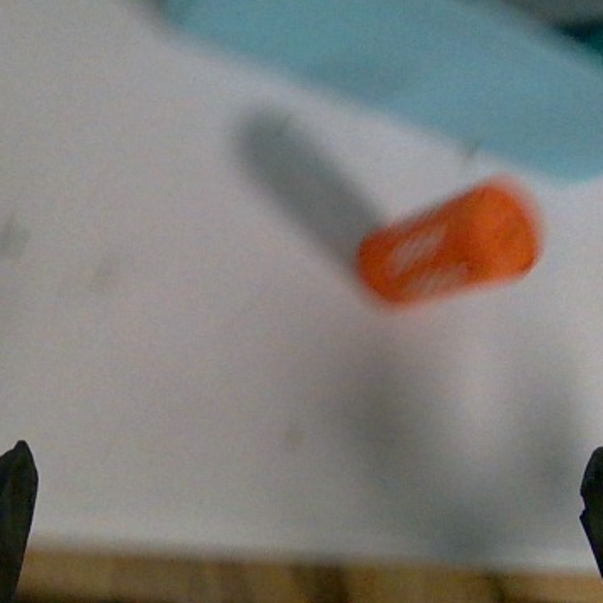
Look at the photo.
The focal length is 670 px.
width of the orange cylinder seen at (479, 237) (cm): 3.9
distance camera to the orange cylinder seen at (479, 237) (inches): 11.2
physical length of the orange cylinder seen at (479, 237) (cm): 8.6
